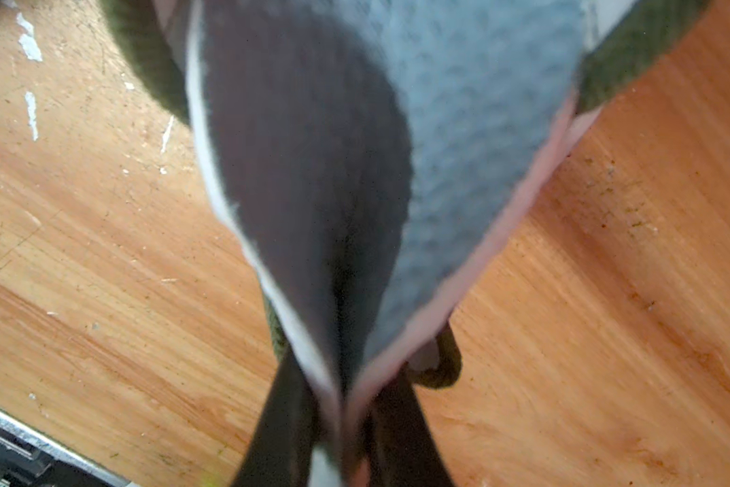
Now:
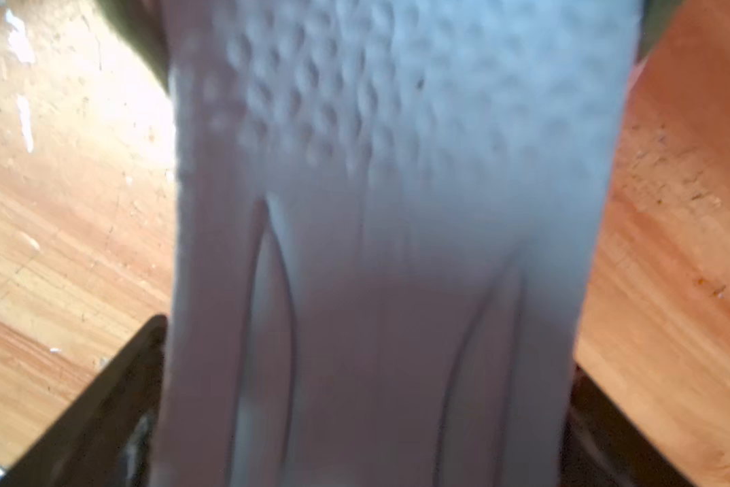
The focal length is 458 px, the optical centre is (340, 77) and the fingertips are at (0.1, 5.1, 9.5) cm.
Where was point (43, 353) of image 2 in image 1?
[41, 315]
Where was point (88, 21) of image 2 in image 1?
[93, 29]
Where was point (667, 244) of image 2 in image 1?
[607, 262]
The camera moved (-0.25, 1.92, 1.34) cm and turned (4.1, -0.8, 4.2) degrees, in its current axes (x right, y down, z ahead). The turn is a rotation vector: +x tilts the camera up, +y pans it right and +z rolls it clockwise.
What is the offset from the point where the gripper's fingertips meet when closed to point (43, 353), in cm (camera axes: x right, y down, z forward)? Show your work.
Same point in image 1: (41, 315)
Lens distortion: small
Without the rotation = (41, 315) rotated by (-4.1, 0.8, -4.2) degrees = (57, 378)
Disparity in y = 378 - 353 = 25 px
Pixels from centre = 378 - 77 = 301 px
Depth = (focal length · move down - pixels from centre · move ahead) / disparity = (458 · 1.92 - 301 · 1.34) / 25 = (879.36 - 403.34) / 25 = 476.02 / 25 = 19.0 cm
Right of the camera ≈ -12.3 cm
Down from the camera ≈ 10.7 cm
From the fingertips = (right, down, depth) - fingertips = (-12.3, 10.7, 19.0) - (0.1, 5.1, 9.5) = (-12.4, 5.6, 9.5) cm
Between the fingers? no
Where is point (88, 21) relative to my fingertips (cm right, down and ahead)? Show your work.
Same point in image 1: (93, 29)
Lens distortion: small
Without the rotation = (93, 29) rotated by (-4.1, 0.8, -4.2) degrees = (100, 80)
Disparity in y = 80 - 21 = 59 px
Pixels from centre = 80 - 77 = 3 px
Depth = (focal length · move down - pixels from centre · move ahead) / disparity = (458 · 1.92 - 3 · 1.34) / 59 = (879.36 - 4.02) / 59 = 875.34 / 59 = 14.8 cm
Right of the camera = (x - centre x) · depth / focal length = (88 - 340) · 14.8 / 458 = -8.1 cm
Down from the camera = (y - centre y) · depth / focal length = (21 - 77) · 14.8 / 458 = -1.8 cm
From the fingertips = (right, down, depth) - fingertips = (-8.1, -1.8, 14.8) - (0.1, 5.1, 9.5) = (-8.2, -6.9, 5.3) cm
Between the fingers? no
